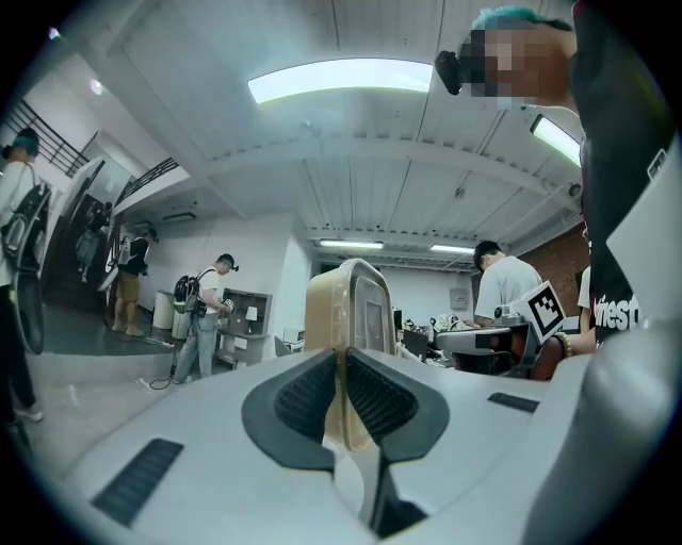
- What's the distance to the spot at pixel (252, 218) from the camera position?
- roughly 3192 mm
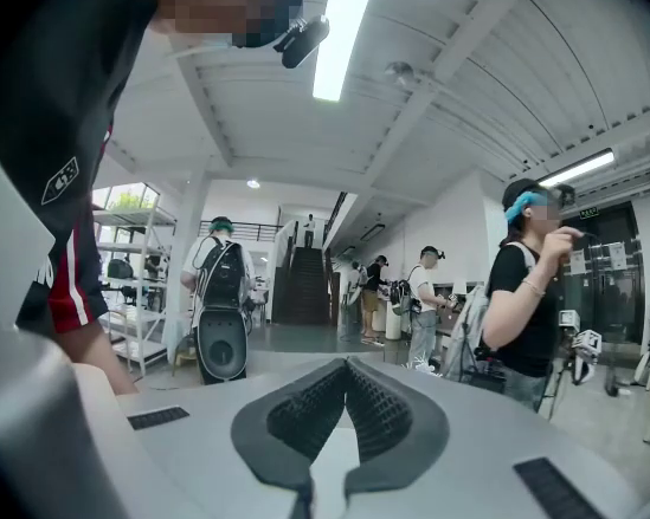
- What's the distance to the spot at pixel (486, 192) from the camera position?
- roughly 1956 mm
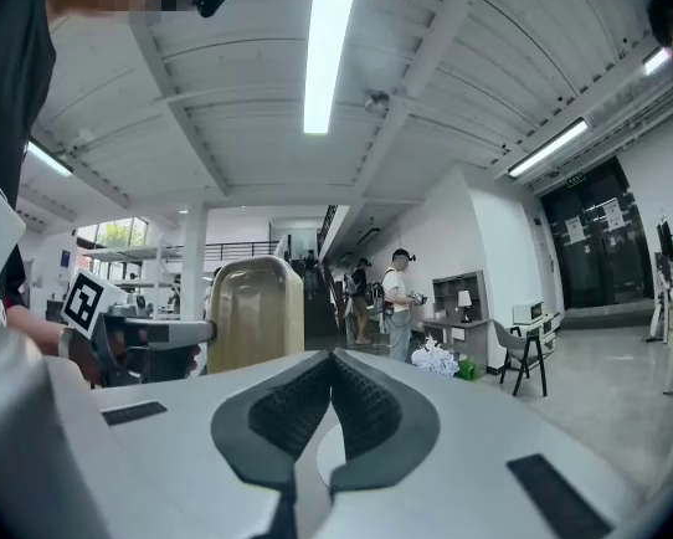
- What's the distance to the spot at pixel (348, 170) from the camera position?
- roughly 2729 mm
